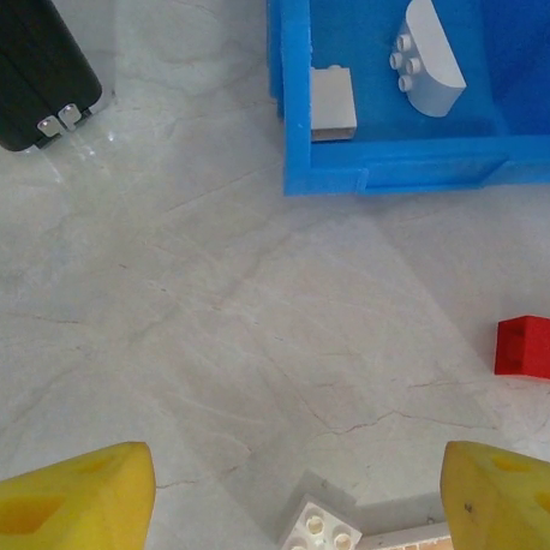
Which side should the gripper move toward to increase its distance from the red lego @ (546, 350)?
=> Left.
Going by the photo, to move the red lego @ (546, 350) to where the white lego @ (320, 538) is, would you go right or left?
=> Left.
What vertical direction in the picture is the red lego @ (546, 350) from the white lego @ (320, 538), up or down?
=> Up.
